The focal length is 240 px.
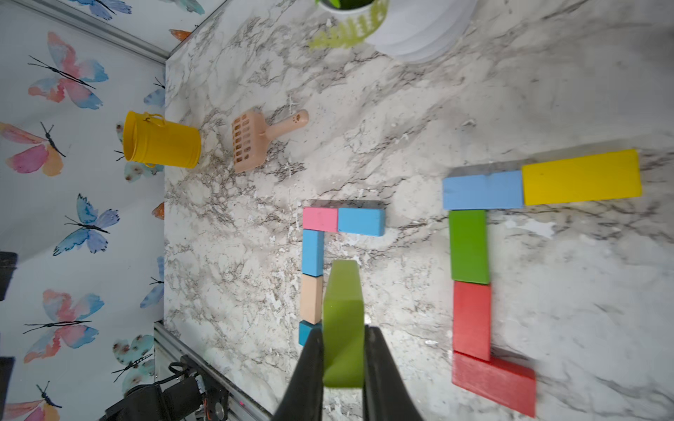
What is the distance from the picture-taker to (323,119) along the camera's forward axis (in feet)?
1.071

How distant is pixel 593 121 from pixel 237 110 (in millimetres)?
485

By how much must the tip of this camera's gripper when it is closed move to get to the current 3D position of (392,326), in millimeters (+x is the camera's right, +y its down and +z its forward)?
(61, 74, 173)

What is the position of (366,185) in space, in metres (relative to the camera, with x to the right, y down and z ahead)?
(0.034, -0.027, 0.288)

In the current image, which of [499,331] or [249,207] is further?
[249,207]

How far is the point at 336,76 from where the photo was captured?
0.314 meters

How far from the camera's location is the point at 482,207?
0.205 meters

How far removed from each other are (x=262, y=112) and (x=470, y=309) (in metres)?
0.396

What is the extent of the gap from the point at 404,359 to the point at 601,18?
1.061ft

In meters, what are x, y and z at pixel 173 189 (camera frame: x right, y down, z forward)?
(-0.440, -0.048, 0.625)

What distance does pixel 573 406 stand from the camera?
0.595 feet

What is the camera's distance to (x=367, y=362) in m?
0.079

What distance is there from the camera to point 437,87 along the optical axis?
240mm

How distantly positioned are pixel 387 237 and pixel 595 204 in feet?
0.557

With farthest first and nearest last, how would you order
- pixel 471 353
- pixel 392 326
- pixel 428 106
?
pixel 392 326, pixel 428 106, pixel 471 353

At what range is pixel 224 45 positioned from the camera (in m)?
0.480

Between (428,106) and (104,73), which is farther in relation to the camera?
(104,73)

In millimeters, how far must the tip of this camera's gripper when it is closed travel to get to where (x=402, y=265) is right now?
181

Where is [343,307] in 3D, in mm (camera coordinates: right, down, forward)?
(2, 33, 85)

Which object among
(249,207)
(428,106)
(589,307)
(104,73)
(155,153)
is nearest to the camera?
(589,307)

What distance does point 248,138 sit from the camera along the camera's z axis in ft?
1.278

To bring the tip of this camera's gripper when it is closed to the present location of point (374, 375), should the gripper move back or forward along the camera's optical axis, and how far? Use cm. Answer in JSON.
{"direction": "back", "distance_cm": 2.3}

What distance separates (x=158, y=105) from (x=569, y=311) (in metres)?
0.944

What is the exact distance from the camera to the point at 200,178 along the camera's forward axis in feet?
1.754

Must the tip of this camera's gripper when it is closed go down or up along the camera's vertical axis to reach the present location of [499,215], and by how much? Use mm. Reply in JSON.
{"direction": "up", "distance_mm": 46}

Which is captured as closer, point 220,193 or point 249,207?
point 249,207

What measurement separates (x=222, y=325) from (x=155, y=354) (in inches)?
15.84
